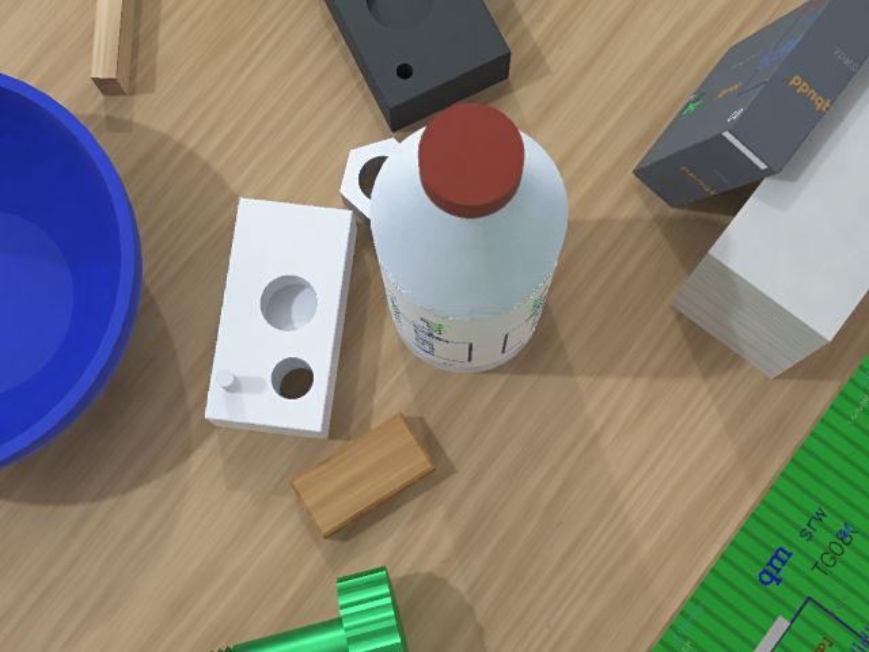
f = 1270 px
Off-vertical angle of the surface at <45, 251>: 90 degrees
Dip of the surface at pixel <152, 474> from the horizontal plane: 0 degrees
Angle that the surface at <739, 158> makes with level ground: 90 degrees
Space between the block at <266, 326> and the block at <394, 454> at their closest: 0.3in
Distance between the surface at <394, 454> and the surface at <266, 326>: 2.8in
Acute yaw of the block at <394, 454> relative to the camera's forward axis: 62 degrees
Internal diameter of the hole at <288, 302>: 0.9in
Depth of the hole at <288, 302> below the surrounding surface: 0.7in
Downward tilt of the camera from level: 78 degrees
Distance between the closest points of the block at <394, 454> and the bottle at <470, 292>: 1.0in
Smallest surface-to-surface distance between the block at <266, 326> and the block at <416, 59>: 1.8in
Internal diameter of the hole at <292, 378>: 0.7in
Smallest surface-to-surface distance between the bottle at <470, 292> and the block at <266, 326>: 0.7in
